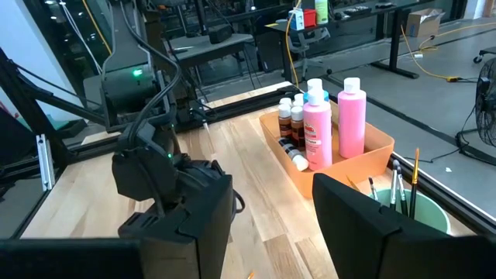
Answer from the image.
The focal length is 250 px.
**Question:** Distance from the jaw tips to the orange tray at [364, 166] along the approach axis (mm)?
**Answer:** That'd be 297mm.

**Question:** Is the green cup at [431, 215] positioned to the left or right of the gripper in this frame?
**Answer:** Right for the green cup at [431, 215].

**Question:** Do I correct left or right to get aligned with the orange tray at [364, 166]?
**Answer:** Right, that's it.

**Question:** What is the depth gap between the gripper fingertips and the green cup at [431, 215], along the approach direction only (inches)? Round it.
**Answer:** 5in or so.

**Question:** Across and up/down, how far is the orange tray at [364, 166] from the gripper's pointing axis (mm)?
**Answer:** You'd move 183mm to the right and 141mm down.

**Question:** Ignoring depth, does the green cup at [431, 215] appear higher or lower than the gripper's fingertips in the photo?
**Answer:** The green cup at [431, 215] is lower in the photo.

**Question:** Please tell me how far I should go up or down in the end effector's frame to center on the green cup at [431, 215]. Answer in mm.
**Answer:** Shift 117mm down.

